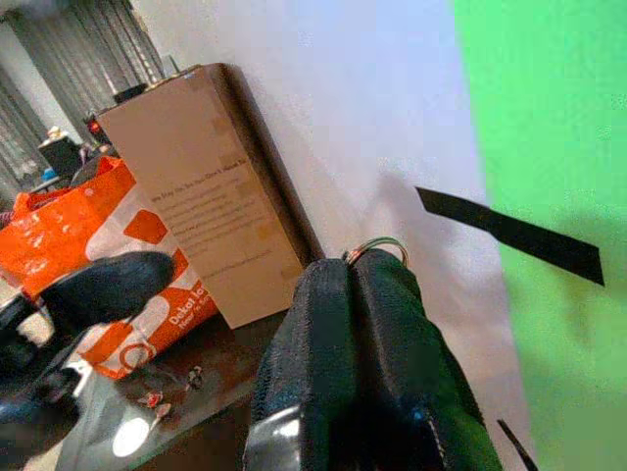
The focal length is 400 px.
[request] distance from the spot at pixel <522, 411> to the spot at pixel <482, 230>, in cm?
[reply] around 14.2 cm
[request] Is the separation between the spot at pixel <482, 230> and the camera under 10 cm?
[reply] no
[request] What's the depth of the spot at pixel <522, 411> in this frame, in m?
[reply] around 0.256 m
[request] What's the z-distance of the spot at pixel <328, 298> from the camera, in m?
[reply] around 0.073 m
